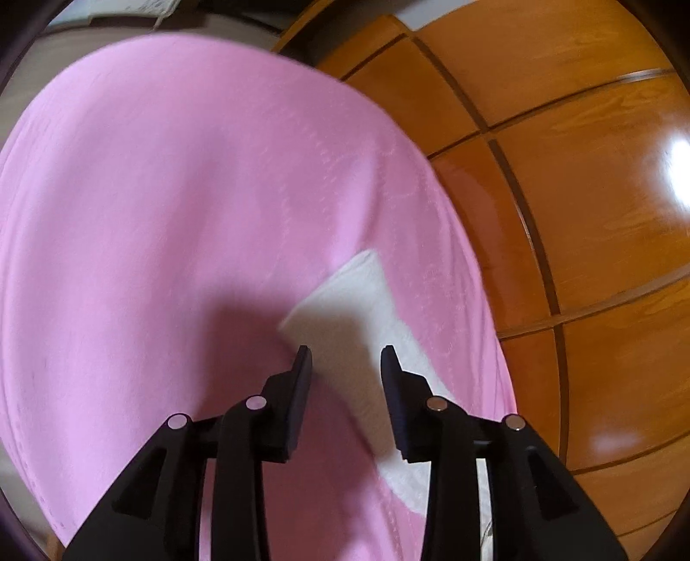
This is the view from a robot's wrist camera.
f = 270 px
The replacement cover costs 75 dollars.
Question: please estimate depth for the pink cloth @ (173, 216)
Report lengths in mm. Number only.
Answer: 96

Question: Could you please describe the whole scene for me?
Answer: A black two-fingered gripper is held over a rounded surface covered in smooth pink fabric, with a piece of white cloth lying on it. Beside it is a glossy orange-brown surface divided into squares by dark lines.

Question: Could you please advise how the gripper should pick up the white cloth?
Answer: Pinch a fold gently and lift slowly.

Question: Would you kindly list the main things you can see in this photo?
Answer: I can see a black gripper, a pink fabric-covered surface, a white cloth and a glossy brown tiled or panelled surface.

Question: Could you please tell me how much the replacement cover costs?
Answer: The replacement cover costs 75 dollars.

